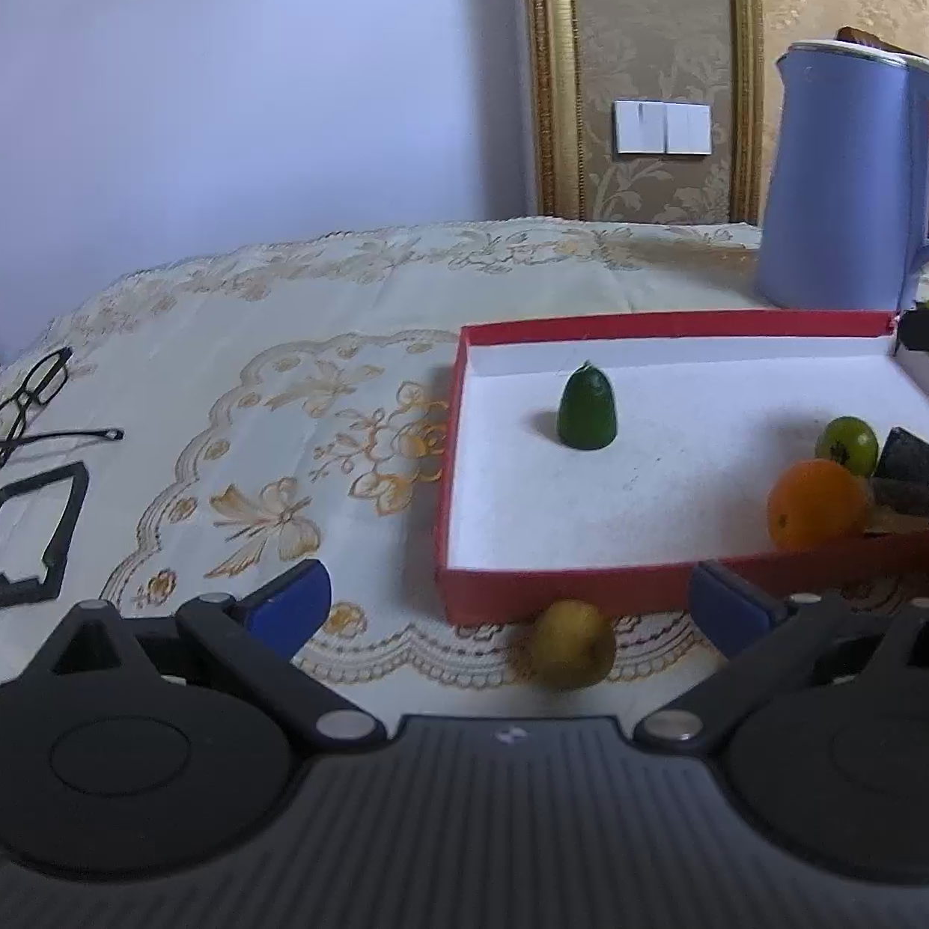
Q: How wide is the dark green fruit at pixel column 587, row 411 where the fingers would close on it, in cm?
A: Around 2.9 centimetres, I'd say.
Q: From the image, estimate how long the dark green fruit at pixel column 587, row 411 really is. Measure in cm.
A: I make the dark green fruit at pixel column 587, row 411 about 4.4 centimetres.
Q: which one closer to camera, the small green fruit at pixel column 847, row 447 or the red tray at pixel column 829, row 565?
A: The red tray, it seems.
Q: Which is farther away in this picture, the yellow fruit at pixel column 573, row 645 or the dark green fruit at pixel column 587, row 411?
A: The dark green fruit is farther.
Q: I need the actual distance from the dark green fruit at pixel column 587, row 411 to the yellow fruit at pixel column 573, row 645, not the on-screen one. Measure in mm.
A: About 130 millimetres, straight-line.
